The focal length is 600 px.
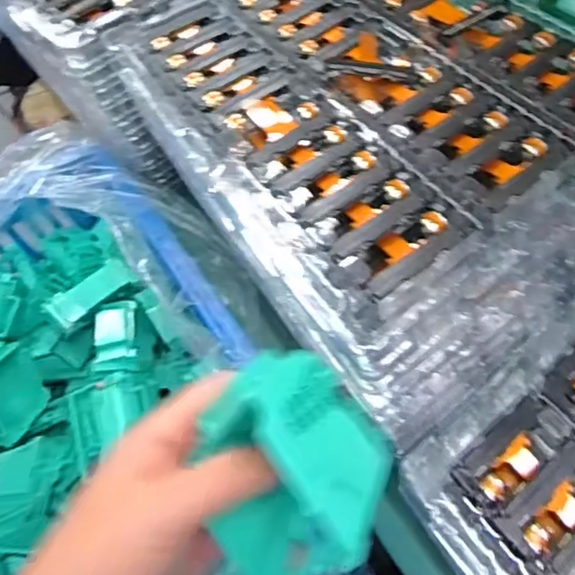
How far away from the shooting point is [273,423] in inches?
9.46

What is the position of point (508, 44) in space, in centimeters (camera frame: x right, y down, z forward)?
(16.0, -17.6, 39.3)

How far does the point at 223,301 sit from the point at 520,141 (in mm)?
293

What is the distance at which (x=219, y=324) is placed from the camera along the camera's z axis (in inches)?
20.65

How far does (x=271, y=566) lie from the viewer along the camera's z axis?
0.279 m

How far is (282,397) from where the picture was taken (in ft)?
0.798

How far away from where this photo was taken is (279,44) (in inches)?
17.88

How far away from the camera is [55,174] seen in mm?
640

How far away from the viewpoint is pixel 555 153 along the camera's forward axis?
329 mm

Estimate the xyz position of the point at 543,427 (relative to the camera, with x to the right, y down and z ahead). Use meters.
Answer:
(0.158, 0.084, 0.370)

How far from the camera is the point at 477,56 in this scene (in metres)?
0.393

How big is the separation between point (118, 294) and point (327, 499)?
0.465 meters

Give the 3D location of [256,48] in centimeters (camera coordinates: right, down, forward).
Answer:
(-2.5, -18.8, 45.9)

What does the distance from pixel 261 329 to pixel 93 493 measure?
0.252m

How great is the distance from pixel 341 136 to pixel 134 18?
26.1 centimetres

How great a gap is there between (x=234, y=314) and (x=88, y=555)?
271mm

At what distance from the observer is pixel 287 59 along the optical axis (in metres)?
0.441
